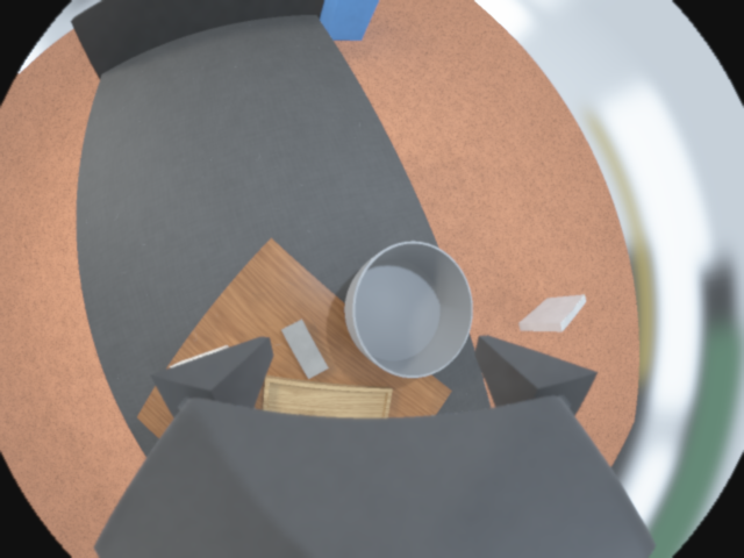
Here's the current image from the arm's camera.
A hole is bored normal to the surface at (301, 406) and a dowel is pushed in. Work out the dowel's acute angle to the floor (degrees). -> Approximately 90 deg.
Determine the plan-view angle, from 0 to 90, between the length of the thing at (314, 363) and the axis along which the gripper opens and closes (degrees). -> Approximately 62 deg.
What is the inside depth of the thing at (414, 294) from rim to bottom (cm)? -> Approximately 5.8 cm.
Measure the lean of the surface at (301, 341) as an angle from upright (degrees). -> Approximately 90 deg.
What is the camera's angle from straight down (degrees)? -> Approximately 20 deg.
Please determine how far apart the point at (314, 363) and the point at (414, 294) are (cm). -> Approximately 14.9 cm.
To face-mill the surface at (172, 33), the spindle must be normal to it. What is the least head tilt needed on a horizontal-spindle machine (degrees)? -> Approximately 1 deg.
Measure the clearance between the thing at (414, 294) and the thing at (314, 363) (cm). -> Approximately 3.9 cm.
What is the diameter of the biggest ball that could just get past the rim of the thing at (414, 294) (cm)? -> Approximately 13.8 cm.
